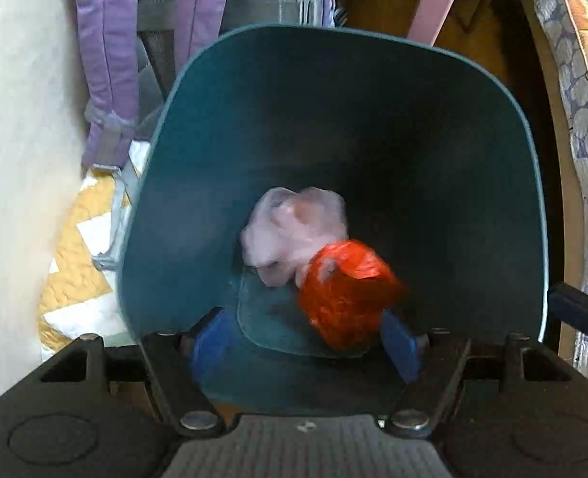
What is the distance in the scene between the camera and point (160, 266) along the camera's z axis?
0.197 metres

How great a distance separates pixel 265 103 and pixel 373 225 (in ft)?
0.640

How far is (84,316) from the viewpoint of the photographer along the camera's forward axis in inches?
16.21

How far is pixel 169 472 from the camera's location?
0.159 ft

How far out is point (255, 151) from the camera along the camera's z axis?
318 mm

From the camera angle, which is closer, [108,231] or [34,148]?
[34,148]

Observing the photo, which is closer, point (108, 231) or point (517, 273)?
point (517, 273)

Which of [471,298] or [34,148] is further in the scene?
[34,148]

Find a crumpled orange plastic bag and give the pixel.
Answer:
[347, 292]

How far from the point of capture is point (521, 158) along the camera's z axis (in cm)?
18.5

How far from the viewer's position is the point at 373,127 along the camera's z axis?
0.288 m

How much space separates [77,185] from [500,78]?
1.274m

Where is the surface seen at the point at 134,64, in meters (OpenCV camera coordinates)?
(-0.174, -0.185, 0.326)

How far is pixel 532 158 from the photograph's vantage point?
0.175m

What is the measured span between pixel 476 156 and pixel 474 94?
45 mm

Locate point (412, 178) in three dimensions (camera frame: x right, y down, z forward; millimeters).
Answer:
(111, -56, 321)

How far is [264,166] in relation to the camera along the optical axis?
345 millimetres

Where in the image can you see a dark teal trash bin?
(405, 110)

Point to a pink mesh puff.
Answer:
[289,224]

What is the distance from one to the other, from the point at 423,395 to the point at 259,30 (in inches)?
8.77
